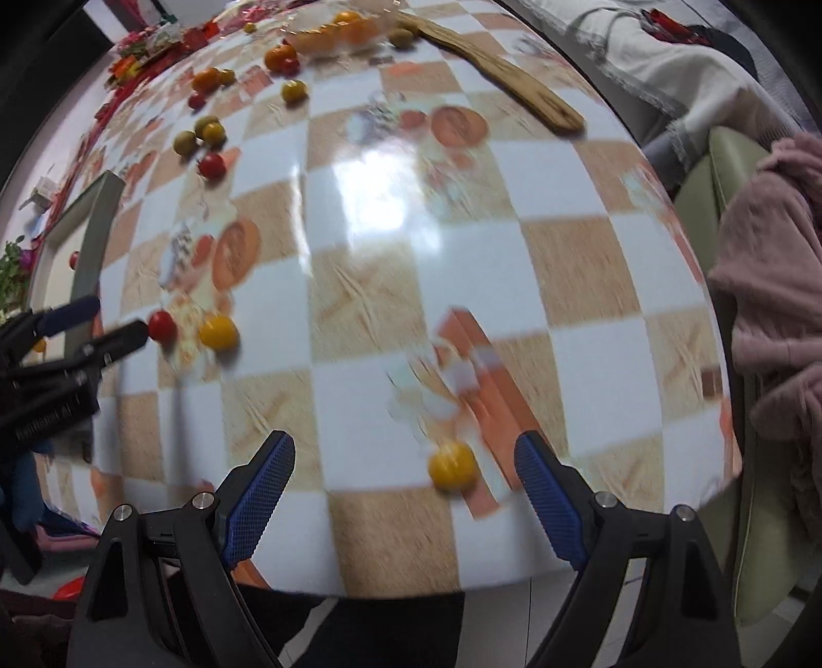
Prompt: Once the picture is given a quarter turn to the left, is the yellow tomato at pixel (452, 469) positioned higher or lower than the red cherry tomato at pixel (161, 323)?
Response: Higher

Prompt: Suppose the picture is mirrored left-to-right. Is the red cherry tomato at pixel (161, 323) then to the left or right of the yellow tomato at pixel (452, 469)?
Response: Right

